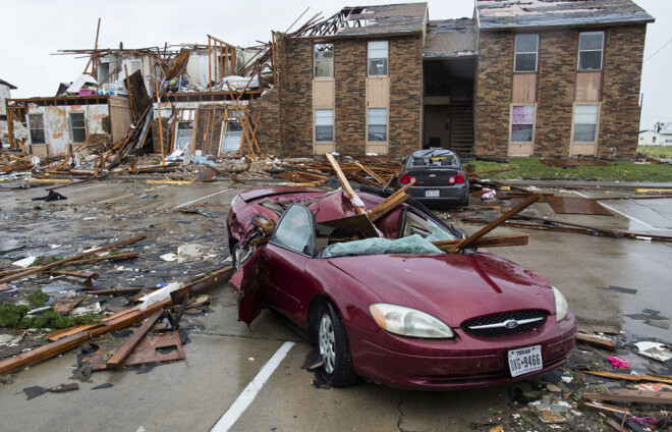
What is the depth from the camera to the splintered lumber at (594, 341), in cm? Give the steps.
Edges: (576, 336), (616, 345)
Physical span parallel to the image plane ≈ 36.3 cm
Span in the image = √((616 - 576)² + (345 - 336)²) = 41 px
Focal length ≈ 480 px
Distance = focal length · physical span / span in the image = 480 · 36.3 / 41 = 425.0 cm
